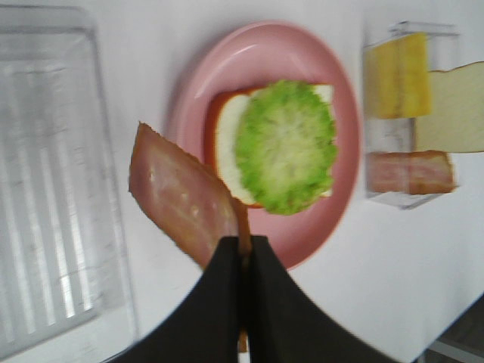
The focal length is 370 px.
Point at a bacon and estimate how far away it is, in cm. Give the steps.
Pixel: (419, 172)
Edges: (410, 153), (411, 193)
Apparent size = sqrt((411 - 410)^2 + (193 - 153)^2) = 40 px
Physical size: about 4.3 cm
Depth = focal length * physical size / apparent size = 370 * 4.3 / 40 = 39.8 cm
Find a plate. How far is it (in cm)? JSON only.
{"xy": [265, 52], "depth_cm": 32.5}
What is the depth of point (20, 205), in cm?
22.9
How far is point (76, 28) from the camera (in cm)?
21.5
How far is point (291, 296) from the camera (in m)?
0.082
